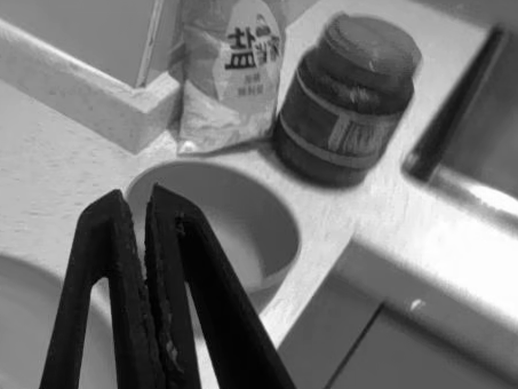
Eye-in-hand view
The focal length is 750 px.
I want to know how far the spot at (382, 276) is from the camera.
~58.3 centimeters.
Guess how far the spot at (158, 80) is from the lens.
~58.4 centimeters.
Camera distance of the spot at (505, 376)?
~59.5 centimeters.
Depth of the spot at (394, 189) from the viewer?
~63.4 centimeters.
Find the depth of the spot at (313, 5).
~89.2 centimeters.
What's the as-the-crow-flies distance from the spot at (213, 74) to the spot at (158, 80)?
~4.3 centimeters.
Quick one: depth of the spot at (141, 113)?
~56.5 centimeters.
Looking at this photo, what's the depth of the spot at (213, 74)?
~57.5 centimeters.
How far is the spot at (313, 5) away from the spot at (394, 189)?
~33.4 centimeters.
